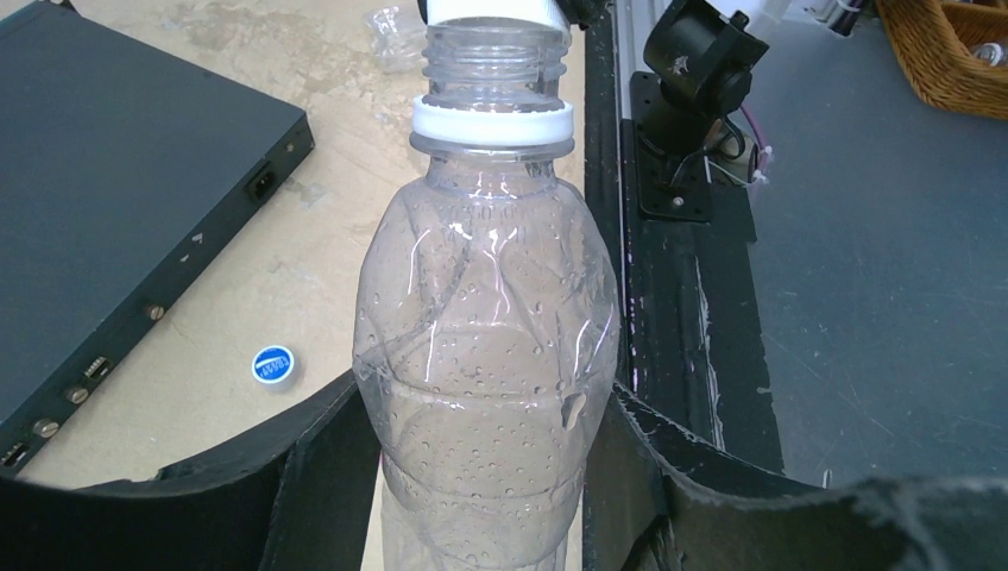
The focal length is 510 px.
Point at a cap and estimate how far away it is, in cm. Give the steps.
Position in the image: (275, 359)
Opposite edges: (273, 345), (273, 389)
Span in pixels = 389 − 345 = 44 px
True span ≈ 3.1 cm
Depth = focal length × true span / span in pixels = 510 × 3.1 / 44 = 35.9 cm
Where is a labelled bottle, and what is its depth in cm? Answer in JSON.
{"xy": [487, 327], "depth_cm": 9.5}
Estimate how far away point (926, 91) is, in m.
0.607
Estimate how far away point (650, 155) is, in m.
0.510
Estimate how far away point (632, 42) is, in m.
0.616
